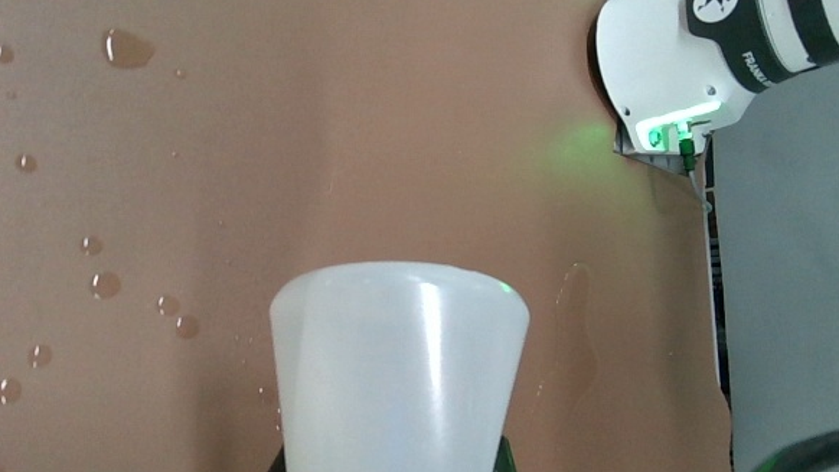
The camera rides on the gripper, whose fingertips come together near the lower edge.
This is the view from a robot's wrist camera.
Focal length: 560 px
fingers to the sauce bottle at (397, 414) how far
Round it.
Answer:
2 inches.
